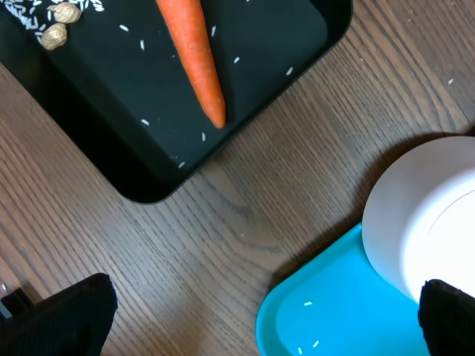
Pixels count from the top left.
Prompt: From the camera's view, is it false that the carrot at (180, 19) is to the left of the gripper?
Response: no

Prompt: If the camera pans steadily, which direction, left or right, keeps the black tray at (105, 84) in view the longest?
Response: left

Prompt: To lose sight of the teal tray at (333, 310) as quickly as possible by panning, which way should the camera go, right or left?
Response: left

